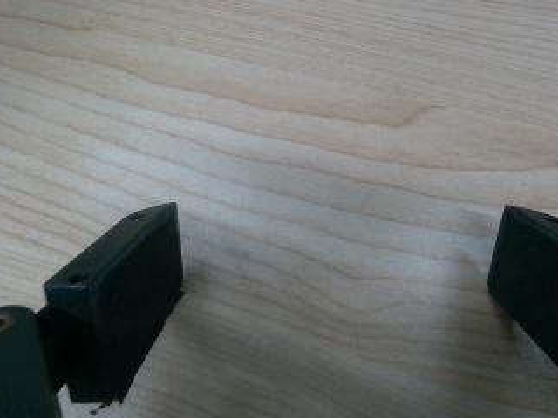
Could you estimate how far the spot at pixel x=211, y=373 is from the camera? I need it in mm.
about 93 mm
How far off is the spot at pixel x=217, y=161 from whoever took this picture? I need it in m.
about 0.121 m
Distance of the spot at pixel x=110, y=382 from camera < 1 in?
no
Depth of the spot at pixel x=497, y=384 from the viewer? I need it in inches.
about 3.5 in
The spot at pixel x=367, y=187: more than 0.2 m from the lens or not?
no
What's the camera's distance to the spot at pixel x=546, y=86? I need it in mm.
about 129 mm
